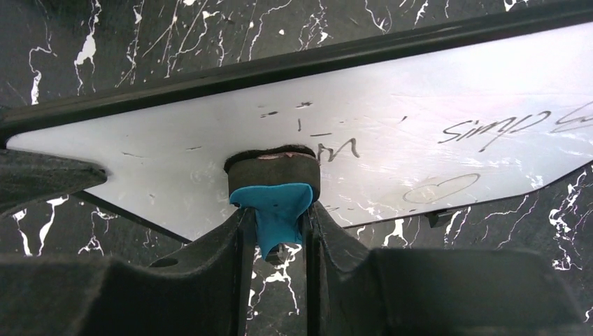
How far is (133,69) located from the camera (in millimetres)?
262

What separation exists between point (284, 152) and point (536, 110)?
0.10 m

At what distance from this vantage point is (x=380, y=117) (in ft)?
0.35

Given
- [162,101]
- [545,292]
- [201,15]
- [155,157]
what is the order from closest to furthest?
[545,292], [162,101], [155,157], [201,15]

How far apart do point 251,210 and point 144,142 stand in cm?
4.8

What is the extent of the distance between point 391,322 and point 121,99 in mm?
87

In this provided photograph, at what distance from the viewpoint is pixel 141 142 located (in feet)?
0.33

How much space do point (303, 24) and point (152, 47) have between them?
0.431ft

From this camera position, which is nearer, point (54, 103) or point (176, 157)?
point (54, 103)

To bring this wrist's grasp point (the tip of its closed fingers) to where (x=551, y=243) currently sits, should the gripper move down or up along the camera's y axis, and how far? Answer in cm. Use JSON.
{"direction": "down", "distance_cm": 5.7}

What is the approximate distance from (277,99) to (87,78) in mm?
253

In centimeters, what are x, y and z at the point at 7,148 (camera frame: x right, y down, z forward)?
(-8.8, -0.7, 9.1)

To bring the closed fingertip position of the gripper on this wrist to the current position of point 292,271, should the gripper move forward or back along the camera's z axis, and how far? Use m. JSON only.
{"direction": "forward", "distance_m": 0.152}

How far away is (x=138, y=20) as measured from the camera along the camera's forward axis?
0.26 m

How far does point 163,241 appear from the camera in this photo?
0.954ft

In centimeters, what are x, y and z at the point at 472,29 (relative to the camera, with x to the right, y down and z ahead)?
(4.6, -3.7, 7.9)

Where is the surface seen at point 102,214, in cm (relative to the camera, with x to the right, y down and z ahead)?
(-18.3, 4.1, 28.4)

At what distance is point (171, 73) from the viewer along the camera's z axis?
0.864 feet

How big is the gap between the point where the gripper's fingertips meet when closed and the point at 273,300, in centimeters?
19.5

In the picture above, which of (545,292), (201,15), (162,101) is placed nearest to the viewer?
(545,292)

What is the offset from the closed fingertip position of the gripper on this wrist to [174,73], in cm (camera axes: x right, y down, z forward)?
(-9.9, -10.3, 11.4)

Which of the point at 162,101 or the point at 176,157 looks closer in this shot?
the point at 162,101

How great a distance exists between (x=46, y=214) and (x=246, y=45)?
0.24 meters

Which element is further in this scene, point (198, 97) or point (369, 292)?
point (198, 97)

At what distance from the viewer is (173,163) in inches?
4.52

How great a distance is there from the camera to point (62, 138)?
0.09 metres

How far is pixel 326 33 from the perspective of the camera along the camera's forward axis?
0.862 feet
